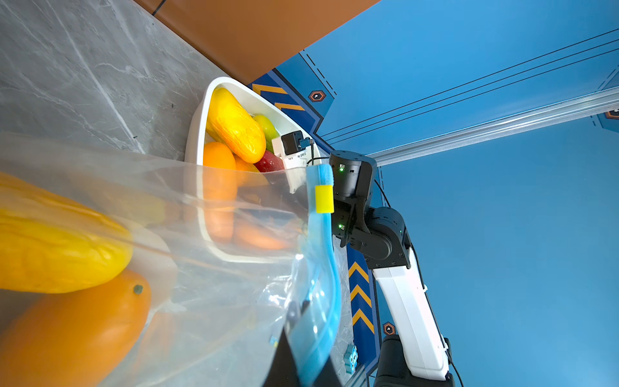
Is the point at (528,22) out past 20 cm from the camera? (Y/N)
Y.

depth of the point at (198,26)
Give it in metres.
Approximately 0.389 m.

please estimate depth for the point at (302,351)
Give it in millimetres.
Approximately 67 mm.

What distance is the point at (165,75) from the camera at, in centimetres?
Approximately 34.7 cm.

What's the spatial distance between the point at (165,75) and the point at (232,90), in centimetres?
Approximately 10.3 cm.

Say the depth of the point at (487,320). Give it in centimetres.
Approximately 65.4 cm.

